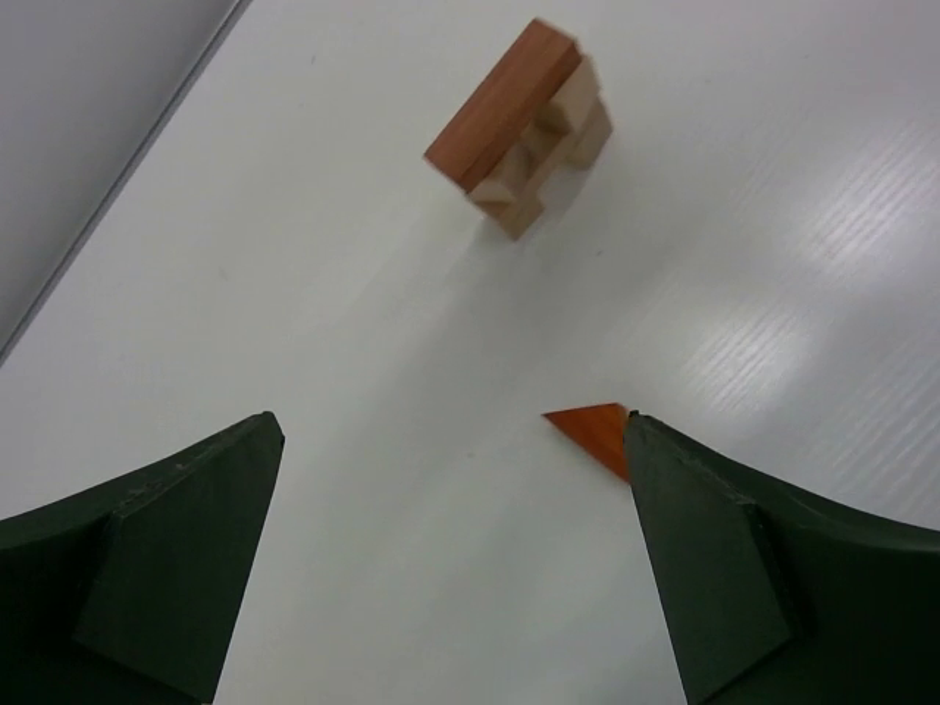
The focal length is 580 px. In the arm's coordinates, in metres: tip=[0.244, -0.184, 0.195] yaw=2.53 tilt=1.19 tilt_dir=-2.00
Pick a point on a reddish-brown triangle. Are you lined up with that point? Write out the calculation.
Reddish-brown triangle: at (595, 436)
Where the gripper would land if lowered straight down: (606, 471)
Offset right in the image ≈ 0.001 m
Offset up in the image ≈ 0.016 m
Image right, in the arm's axes = (cos(yaw), sin(yaw)) = (cos(2.53), sin(2.53)) = (-0.819, 0.574)
Image up, in the arm's axes = (-sin(yaw), cos(yaw)) = (-0.574, -0.819)
Move = offset right × image right + offset up × image up = 0.001 × (-0.819, 0.574) + 0.016 × (-0.574, -0.819) = (-0.010, -0.013) m
New position = tip + move = (0.244, -0.184) + (-0.010, -0.013) = (0.234, -0.197) m
Distance to move = √((-0.010)² + (-0.013)²) = 0.016 m
Lined up (within 0.02 m)? 0.016 < 0.02, so yes
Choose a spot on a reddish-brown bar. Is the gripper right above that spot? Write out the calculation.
Reddish-brown bar: at (500, 103)
Where the gripper would land if lowered straight down: (606, 471)
Offset right in the image ≈ -0.019 m
Offset up in the image ≈ 0.173 m
Image right, in the arm's axes = (cos(yaw), sin(yaw)) = (cos(2.53), sin(2.53)) = (-0.819, 0.574)
Image up, in the arm's axes = (-sin(yaw), cos(yaw)) = (-0.574, -0.819)
Move = offset right × image right + offset up × image up = -0.019 × (-0.819, 0.574) + 0.173 × (-0.574, -0.819) = (-0.084, -0.153) m
New position = tip + move = (0.244, -0.184) + (-0.084, -0.153) = (0.160, -0.337) m
Distance to move = √((-0.084)² + (-0.153)²) = 0.175 m
Lined up (within 0.02 m)? 0.175 ≥ 0.02, so no
